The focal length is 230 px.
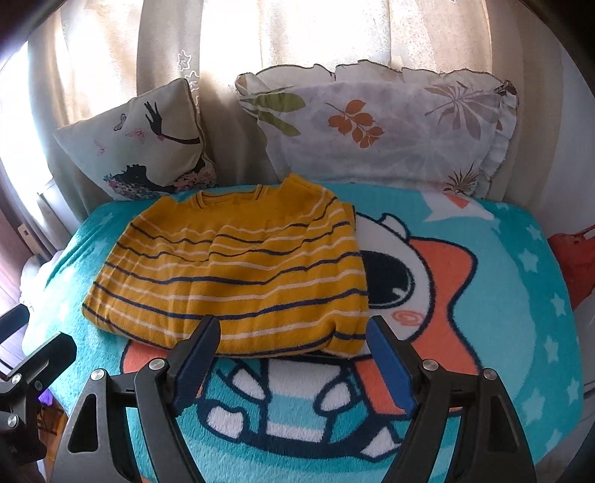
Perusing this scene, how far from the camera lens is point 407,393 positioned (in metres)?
0.063

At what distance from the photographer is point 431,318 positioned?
0.731 feet

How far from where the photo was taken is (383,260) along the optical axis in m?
0.283

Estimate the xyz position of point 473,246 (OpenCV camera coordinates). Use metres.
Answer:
(0.279, -0.013, 0.272)

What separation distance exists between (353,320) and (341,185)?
273 millimetres

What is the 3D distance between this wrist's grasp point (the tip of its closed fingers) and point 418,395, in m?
0.083

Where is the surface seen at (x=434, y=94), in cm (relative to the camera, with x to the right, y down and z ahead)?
(21.5, -24.4, 23.2)

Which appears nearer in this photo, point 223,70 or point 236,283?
point 236,283

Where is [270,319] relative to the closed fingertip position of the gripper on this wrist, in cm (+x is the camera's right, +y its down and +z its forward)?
(-2.2, 2.2, 7.4)

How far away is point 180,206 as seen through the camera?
0.362 metres

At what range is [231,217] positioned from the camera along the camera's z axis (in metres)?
0.322

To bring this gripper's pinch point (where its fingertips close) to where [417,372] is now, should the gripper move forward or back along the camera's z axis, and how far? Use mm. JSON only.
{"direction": "back", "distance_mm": 62}

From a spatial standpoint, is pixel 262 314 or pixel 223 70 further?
pixel 223 70

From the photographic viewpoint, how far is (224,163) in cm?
45.2

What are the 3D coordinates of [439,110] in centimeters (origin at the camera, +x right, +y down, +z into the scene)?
(22.1, -22.0, 24.1)

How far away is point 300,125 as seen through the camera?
313 mm

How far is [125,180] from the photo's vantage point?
361mm

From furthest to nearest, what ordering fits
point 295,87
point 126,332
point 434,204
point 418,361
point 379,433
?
point 434,204 → point 295,87 → point 126,332 → point 379,433 → point 418,361

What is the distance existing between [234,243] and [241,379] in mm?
163

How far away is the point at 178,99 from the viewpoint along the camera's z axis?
0.249m

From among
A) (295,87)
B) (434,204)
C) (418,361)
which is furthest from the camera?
(434,204)

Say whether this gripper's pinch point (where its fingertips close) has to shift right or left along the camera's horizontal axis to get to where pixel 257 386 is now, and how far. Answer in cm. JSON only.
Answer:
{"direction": "left", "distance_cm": 3.7}

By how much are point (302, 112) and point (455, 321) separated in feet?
1.158

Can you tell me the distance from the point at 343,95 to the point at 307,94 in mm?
52

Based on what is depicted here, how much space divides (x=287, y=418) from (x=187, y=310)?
5.84 inches

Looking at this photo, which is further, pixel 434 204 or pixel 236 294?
pixel 434 204

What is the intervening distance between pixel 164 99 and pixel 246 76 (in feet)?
0.424
